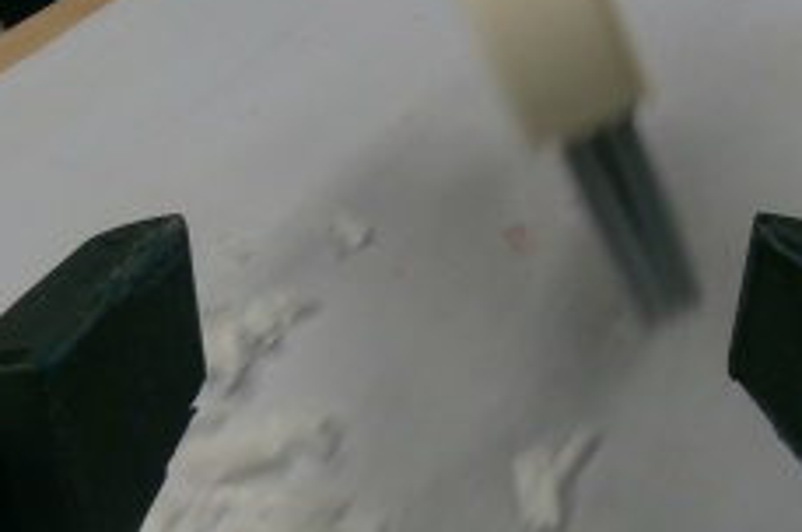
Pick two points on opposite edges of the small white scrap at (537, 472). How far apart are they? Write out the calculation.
Actual size: about 1.6 cm
Opposite edges: (513, 462), (568, 486)
Size in the image = sqrt((568 - 513)^2 + (486 - 462)^2) = 60 px
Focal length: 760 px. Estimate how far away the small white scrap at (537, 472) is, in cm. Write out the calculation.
Distance = focal length * actual size / size in the image = 760 * 1.6 / 60 = 20.3 cm
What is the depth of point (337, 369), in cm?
24.6
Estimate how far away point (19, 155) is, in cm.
37.3
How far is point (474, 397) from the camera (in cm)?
23.1
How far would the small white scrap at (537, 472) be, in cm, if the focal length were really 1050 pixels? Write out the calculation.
Distance = focal length * actual size / size in the image = 1050 * 1.6 / 60 = 28.0 cm
